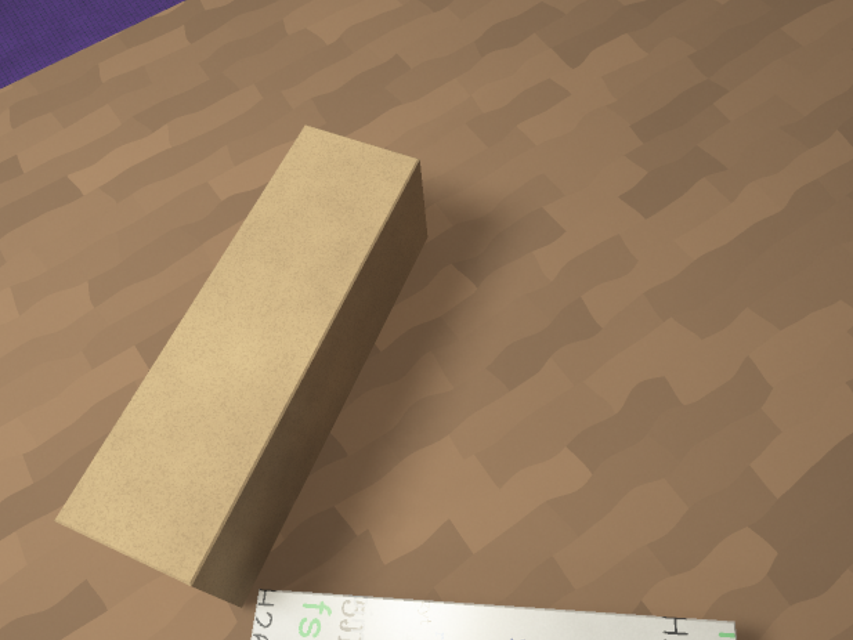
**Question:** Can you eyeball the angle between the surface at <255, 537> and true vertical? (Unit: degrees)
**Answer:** 0 deg

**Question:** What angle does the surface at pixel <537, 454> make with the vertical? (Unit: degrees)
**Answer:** 90 deg

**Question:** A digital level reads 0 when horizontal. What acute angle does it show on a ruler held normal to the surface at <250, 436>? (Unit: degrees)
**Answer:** 90 deg

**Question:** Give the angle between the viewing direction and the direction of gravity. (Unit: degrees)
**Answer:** 28 deg

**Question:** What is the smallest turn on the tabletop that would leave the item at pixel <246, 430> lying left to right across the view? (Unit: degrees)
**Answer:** 67 deg

